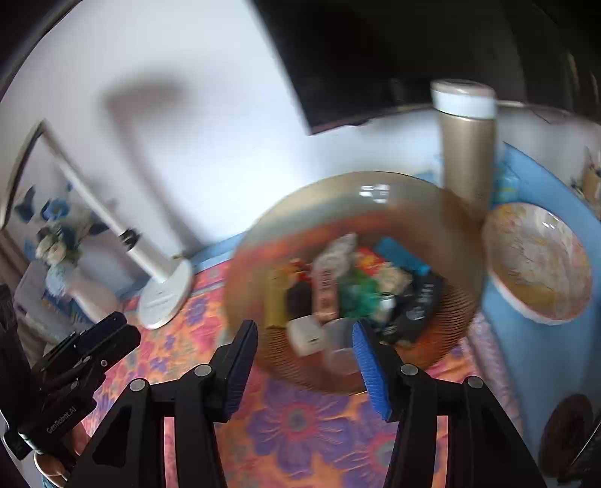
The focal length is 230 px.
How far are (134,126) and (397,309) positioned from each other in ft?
1.527

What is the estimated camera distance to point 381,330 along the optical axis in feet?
0.656

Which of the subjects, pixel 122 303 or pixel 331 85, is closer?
pixel 331 85

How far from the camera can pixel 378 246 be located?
27.7cm

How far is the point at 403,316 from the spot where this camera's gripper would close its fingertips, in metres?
0.110

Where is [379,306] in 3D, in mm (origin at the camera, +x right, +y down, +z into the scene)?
(72, 38, 208)

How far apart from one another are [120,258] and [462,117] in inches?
27.63

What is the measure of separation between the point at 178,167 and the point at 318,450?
1.463 ft

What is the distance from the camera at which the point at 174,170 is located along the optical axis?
0.336 meters

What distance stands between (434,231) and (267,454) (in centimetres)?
30.2

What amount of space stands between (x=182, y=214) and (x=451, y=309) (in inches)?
17.97

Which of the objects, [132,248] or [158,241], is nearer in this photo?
[132,248]

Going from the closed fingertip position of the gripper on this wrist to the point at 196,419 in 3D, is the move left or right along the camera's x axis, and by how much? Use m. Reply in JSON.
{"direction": "left", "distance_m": 0.031}

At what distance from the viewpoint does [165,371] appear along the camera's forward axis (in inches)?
11.16

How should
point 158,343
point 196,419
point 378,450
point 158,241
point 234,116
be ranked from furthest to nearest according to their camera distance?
point 158,241 → point 158,343 → point 234,116 → point 378,450 → point 196,419

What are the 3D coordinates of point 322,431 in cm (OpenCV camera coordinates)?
(1.9, 15.5, 17.7)

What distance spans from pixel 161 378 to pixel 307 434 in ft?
0.793

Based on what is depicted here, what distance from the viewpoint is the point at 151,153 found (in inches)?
11.94

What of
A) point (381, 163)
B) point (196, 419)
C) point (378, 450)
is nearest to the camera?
point (196, 419)

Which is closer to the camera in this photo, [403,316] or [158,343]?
[403,316]

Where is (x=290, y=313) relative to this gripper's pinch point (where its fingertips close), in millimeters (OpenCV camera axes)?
(-14, 13, 110)

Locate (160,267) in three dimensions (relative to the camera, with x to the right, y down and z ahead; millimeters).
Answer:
(-274, 3, 387)

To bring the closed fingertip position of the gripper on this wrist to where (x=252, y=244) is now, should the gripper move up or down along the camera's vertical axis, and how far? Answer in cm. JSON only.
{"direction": "up", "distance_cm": 6.5}

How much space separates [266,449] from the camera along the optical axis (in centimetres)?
17.8

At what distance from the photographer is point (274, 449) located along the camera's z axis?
17.6cm

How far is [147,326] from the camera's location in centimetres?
34.8

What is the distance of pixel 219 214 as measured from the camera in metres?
0.417
